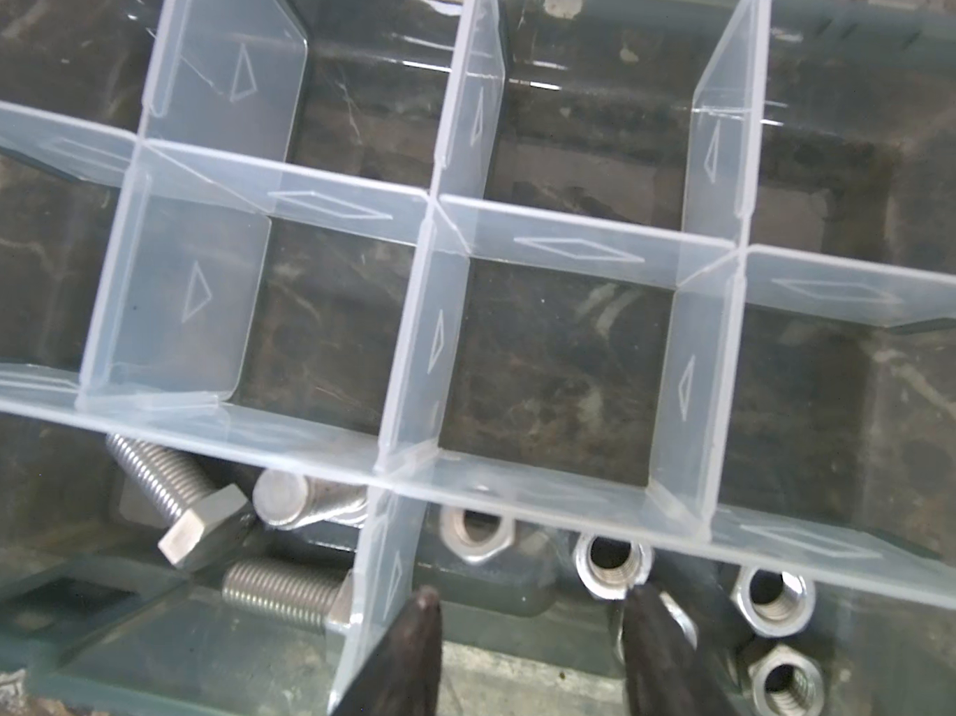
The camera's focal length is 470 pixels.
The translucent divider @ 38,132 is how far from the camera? Roughly 12.6 cm
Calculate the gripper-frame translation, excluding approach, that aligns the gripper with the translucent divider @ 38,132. 13.0 cm left / 7.8 cm up
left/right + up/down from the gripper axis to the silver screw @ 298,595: 6.9 cm left / 3.9 cm down
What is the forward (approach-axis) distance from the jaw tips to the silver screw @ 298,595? Roughly 3.4 cm
